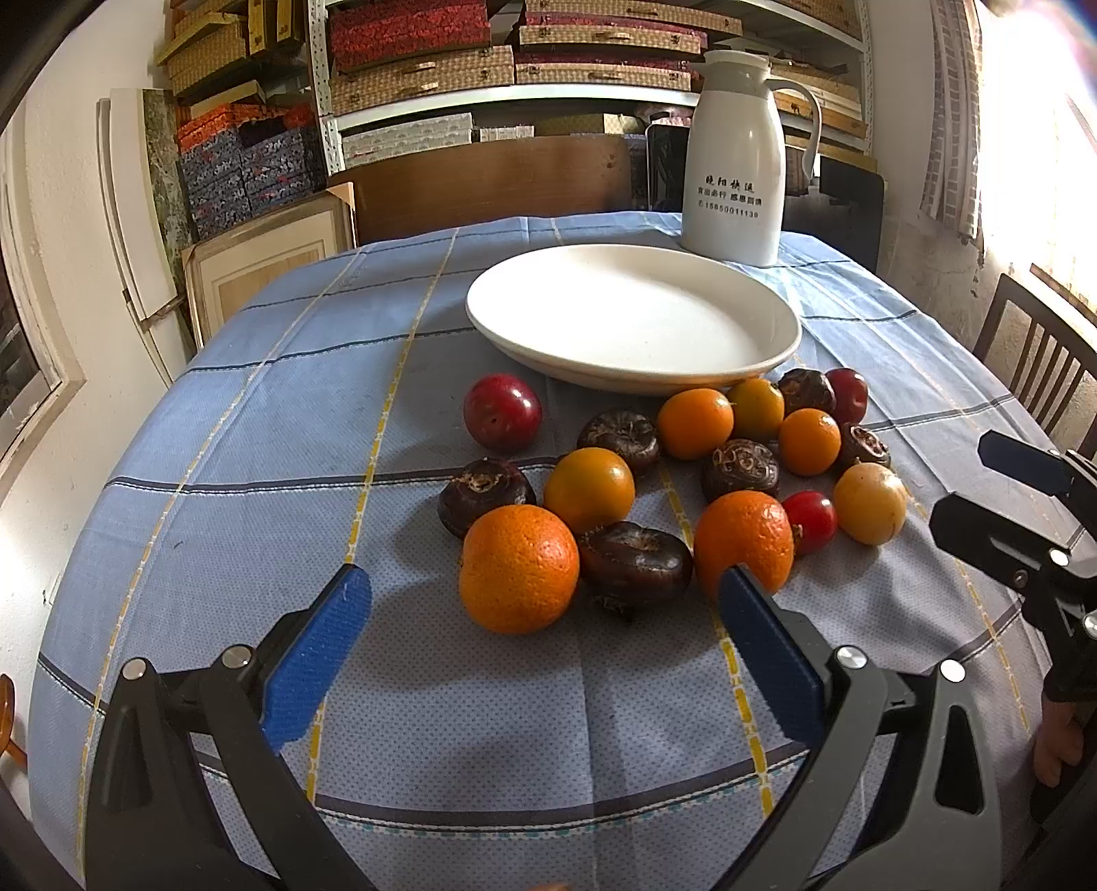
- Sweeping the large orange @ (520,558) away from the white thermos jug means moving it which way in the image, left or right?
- Left.
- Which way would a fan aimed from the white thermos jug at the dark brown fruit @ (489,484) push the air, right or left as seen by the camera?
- Left.
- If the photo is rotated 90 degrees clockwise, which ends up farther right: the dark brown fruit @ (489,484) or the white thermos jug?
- The white thermos jug.
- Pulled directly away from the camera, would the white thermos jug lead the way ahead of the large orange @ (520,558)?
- Yes.
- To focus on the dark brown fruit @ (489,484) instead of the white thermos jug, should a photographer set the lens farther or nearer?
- Nearer.
